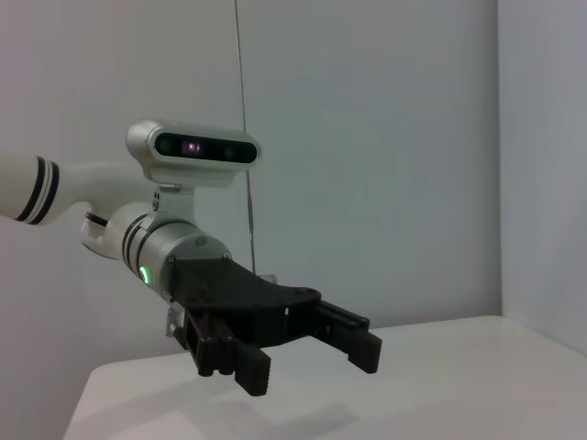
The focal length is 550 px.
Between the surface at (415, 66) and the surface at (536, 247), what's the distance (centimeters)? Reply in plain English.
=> A straight line from the surface at (415, 66) to the surface at (536, 247) would be 30.7 centimeters long.
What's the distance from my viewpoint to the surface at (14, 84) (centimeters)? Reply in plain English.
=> The camera sees the surface at (14, 84) at a depth of 72.3 centimeters.
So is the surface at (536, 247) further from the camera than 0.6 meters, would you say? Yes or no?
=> yes
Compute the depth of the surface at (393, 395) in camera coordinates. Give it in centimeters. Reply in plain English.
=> Seen from the camera, the surface at (393, 395) lies at a depth of 62.5 centimeters.
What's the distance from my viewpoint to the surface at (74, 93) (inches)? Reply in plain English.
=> From where the picture was taken, the surface at (74, 93) is about 29.0 inches away.
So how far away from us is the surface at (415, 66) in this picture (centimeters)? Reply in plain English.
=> The surface at (415, 66) sits 80.6 centimeters from the camera.
